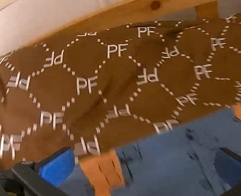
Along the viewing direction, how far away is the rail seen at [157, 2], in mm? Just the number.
381

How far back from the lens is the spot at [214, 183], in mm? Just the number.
215

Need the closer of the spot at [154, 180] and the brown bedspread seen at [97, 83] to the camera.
spot at [154, 180]

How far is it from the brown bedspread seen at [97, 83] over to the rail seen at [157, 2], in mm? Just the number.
199

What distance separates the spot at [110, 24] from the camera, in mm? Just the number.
394

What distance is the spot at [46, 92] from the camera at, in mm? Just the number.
292

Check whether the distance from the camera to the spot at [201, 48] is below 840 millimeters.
Yes.

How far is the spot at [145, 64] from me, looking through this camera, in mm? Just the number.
327

